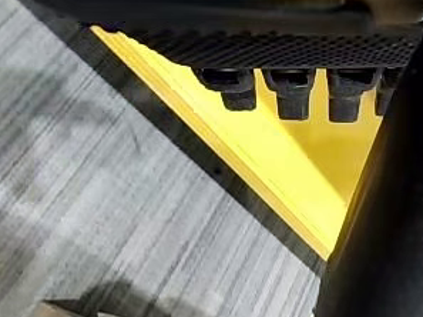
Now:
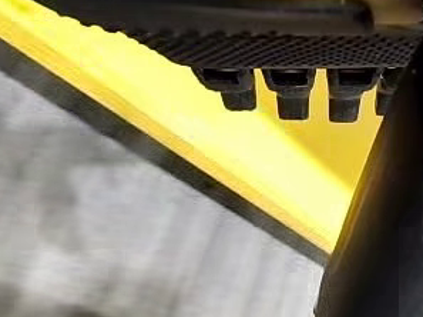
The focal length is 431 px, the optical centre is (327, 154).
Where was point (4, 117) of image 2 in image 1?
[63, 85]
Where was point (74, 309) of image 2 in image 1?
[91, 257]
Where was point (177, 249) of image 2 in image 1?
[182, 221]
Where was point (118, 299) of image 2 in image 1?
[128, 255]
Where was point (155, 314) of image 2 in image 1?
[156, 275]
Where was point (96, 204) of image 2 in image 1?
[123, 171]
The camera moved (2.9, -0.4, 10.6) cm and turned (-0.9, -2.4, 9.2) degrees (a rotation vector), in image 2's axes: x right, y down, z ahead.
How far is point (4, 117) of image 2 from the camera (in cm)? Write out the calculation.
Match in image 1: (63, 85)
Lens distortion: small
Without the rotation = (63, 85) rotated by (0.9, 2.4, -9.2) degrees = (79, 121)
Disparity in x = 79 - 4 = 75 px
Pixels from centre = 79 - 327 = -248 px
Depth = (focal length * move right - pixels from centre * move ahead) / disparity = (431 * 2.9 - (-248) * 10.6) / 75 = (1249.9 - (-2628.8)) / 75 = 3878.7 / 75 = 51.7 cm
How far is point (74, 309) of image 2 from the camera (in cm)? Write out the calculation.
Match in image 1: (91, 257)
Lens distortion: small
Without the rotation = (91, 257) rotated by (0.9, 2.4, -9.2) degrees = (133, 282)
Disparity in x = 133 - 74 = 59 px
Pixels from centre = 133 - 327 = -194 px
Depth = (focal length * move right - pixels from centre * move ahead) / disparity = (431 * 2.9 - (-194) * 10.6) / 59 = (1249.9 - (-2056.4)) / 59 = 3306.3 / 59 = 56.0 cm
